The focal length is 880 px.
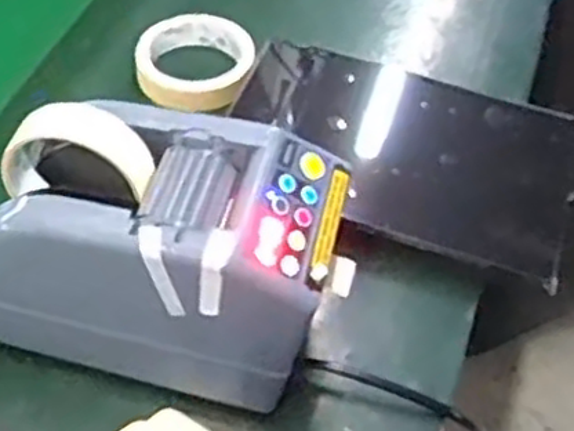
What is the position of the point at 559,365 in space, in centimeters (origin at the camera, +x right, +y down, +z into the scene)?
(41.2, 22.7, 137.3)

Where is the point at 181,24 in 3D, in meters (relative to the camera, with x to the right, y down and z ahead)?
(-0.091, -0.164, 0.751)

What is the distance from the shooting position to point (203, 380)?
0.52 meters

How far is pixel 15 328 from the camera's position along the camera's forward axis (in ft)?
1.72

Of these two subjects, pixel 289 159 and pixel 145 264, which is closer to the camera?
pixel 145 264

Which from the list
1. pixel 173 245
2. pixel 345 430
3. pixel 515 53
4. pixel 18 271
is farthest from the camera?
pixel 515 53

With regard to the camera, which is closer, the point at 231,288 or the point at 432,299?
the point at 231,288

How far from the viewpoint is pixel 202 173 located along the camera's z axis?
49.3 cm

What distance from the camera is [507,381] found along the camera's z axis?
4.495 ft

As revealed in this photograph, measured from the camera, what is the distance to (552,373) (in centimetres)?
136.6

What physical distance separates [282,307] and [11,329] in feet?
0.58

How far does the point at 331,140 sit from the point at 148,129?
111.2cm

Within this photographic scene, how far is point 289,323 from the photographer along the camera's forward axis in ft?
1.55

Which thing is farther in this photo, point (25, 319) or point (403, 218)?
point (403, 218)

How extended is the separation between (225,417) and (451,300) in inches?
6.95

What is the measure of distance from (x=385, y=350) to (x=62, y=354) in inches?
8.39

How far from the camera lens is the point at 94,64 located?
2.406ft

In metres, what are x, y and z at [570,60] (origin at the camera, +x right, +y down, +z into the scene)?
(0.368, -0.203, 1.174)

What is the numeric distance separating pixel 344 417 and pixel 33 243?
217 mm

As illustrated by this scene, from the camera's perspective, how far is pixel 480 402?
1383mm

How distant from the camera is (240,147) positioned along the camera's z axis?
1.648 feet

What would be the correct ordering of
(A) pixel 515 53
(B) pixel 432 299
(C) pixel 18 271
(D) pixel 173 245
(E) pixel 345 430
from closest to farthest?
1. (D) pixel 173 245
2. (C) pixel 18 271
3. (E) pixel 345 430
4. (B) pixel 432 299
5. (A) pixel 515 53

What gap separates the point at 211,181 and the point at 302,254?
0.07 metres
